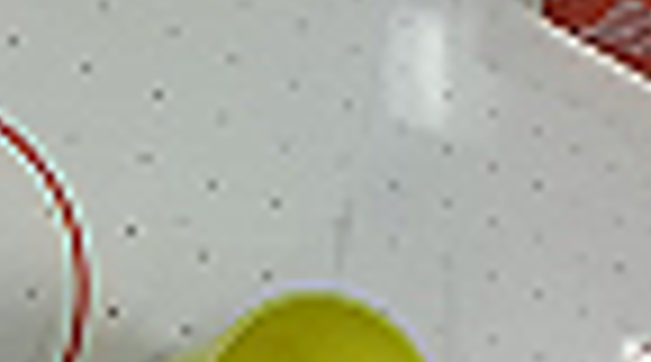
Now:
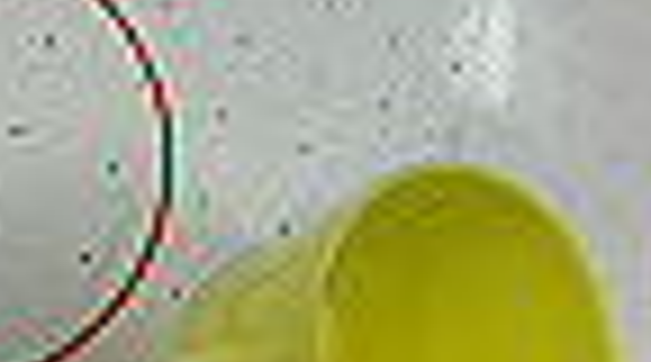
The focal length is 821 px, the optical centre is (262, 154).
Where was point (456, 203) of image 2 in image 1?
[318, 317]
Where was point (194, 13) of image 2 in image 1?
[98, 141]
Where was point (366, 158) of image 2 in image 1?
[262, 255]
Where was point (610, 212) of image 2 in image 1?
[490, 278]
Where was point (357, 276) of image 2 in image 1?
out of view
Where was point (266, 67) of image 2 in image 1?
[167, 183]
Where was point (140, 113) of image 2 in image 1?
[53, 238]
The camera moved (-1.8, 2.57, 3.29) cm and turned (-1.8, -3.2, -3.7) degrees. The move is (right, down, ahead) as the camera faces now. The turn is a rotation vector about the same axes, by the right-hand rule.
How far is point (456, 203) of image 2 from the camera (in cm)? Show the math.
In image 1: (318, 317)
Lens distortion: small
Without the rotation = (318, 317) rotated by (1.8, 3.2, 3.7) degrees = (354, 296)
Shift in x = 354 - 456 = -102 px
Pixels from centre = 354 - 262 = 92 px
Depth = (focal length * move right - pixels from centre * move ahead) / shift = (821 * (-1.8) - 92 * 3.29) / (-102) = (-1477.8 - 302.68) / (-102) = -1780.48 / (-102) = 17.5 cm
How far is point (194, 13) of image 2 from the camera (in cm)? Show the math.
In image 1: (98, 141)
Lens distortion: small
Without the rotation = (98, 141) rotated by (1.8, 3.2, 3.7) degrees = (147, 106)
Shift in y = 106 - 13 = 93 px
Pixels from centre = 106 - 154 = -48 px
Depth = (focal length * move down - pixels from centre * move ahead) / shift = (821 * 2.57 - (-48) * 3.29) / 93 = (2109.97 - (-157.92)) / 93 = 2267.89 / 93 = 24.4 cm
